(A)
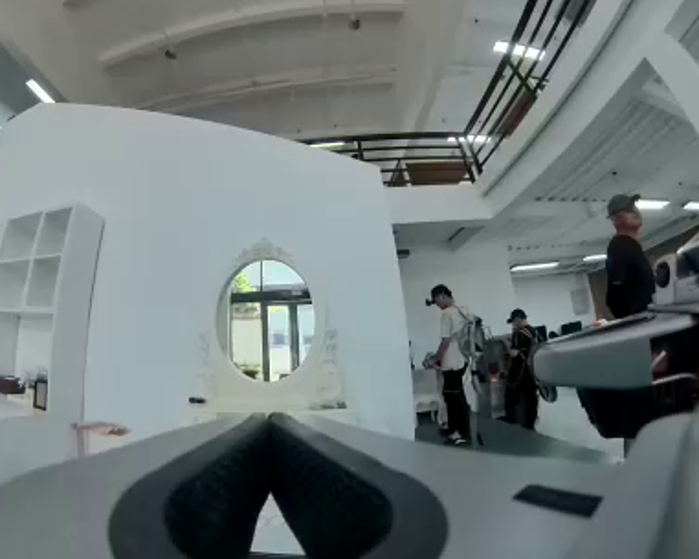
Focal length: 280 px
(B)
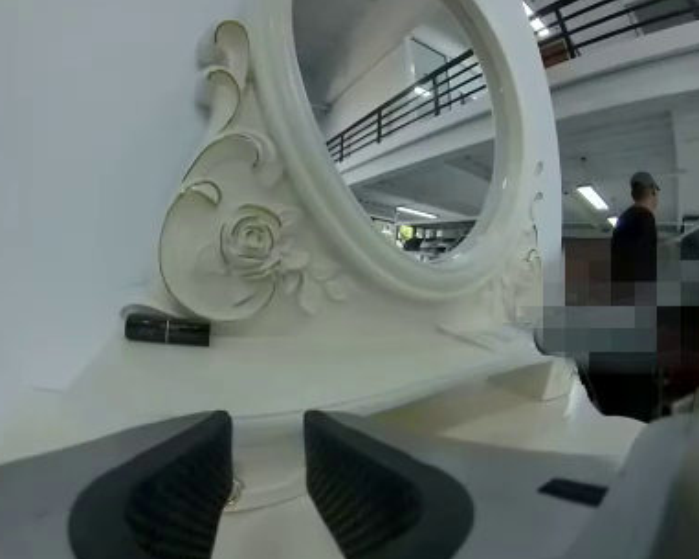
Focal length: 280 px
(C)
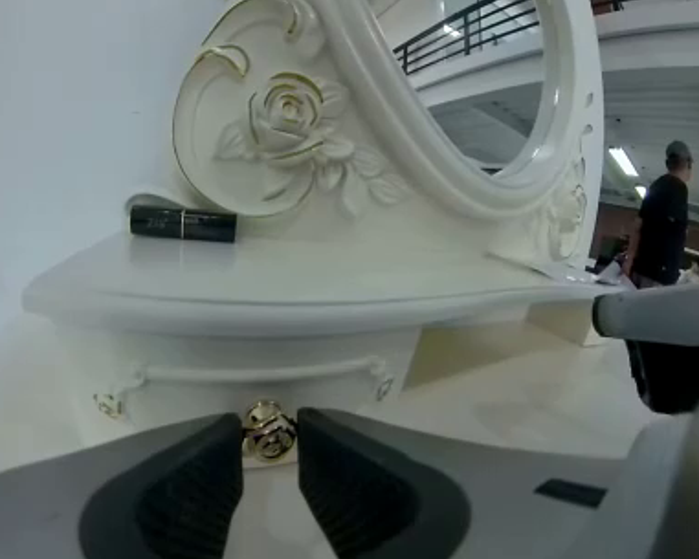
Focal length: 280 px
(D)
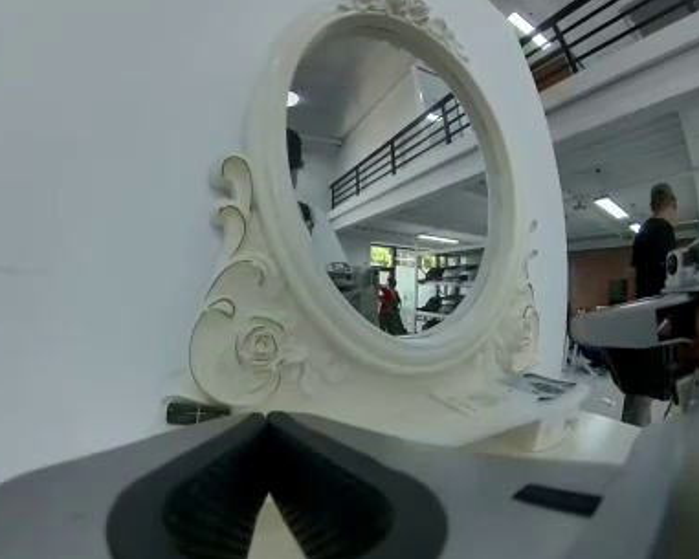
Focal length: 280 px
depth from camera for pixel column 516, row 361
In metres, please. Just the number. 0.52
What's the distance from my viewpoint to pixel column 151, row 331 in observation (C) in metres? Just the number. 0.08
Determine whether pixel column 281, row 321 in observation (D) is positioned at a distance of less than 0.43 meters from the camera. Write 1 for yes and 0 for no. 1
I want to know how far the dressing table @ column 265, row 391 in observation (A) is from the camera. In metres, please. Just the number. 1.09
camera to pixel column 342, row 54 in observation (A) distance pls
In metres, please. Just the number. 4.27
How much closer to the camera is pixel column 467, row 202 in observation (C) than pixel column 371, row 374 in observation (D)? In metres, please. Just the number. 0.09
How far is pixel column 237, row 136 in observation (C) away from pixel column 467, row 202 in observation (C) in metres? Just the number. 0.23
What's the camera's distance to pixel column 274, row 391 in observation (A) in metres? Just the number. 1.10
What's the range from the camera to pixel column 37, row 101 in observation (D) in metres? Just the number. 0.18
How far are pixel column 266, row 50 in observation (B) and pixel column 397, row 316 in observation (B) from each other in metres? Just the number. 0.33
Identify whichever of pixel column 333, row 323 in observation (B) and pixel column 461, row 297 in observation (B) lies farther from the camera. pixel column 461, row 297 in observation (B)
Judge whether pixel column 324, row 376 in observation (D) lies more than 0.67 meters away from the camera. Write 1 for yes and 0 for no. 0
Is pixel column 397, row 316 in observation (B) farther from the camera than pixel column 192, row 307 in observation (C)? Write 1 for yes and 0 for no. 1
